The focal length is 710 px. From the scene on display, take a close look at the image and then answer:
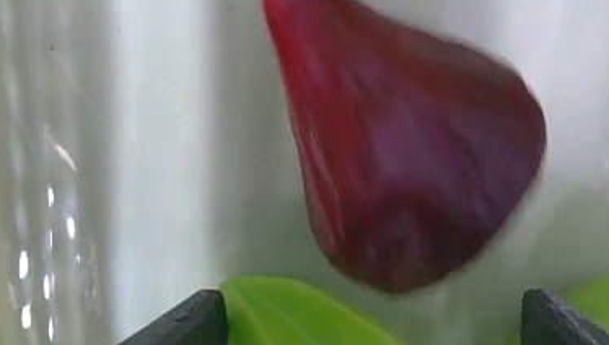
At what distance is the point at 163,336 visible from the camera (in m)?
0.115

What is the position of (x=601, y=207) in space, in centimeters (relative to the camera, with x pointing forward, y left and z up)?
(17.7, -7.8, -0.9)

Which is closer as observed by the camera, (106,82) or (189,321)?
(189,321)

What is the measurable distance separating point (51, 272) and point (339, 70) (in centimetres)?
8.6

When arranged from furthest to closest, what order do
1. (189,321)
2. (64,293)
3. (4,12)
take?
1. (64,293)
2. (4,12)
3. (189,321)

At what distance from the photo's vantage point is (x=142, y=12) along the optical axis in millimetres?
149

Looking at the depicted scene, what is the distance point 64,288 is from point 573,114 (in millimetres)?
128

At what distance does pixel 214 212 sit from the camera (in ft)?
0.545

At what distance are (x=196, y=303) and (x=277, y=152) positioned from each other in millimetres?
44

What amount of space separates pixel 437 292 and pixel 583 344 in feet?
0.257

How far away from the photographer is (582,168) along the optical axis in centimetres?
17.3

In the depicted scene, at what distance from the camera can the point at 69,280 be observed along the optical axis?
168mm

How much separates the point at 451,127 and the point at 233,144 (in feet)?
0.181

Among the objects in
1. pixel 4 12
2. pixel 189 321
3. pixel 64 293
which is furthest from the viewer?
pixel 64 293

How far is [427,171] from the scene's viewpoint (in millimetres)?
124

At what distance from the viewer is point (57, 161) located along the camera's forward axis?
0.158m

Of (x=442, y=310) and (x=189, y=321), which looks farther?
(x=442, y=310)

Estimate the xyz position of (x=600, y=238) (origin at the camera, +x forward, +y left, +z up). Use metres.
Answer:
(0.180, -0.079, -0.018)

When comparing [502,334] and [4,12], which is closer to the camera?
[4,12]

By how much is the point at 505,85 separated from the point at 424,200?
0.094 feet

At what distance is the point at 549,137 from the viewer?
0.169 metres

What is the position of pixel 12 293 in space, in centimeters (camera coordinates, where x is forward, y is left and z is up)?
(16.4, 6.5, -2.8)

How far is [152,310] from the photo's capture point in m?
0.173
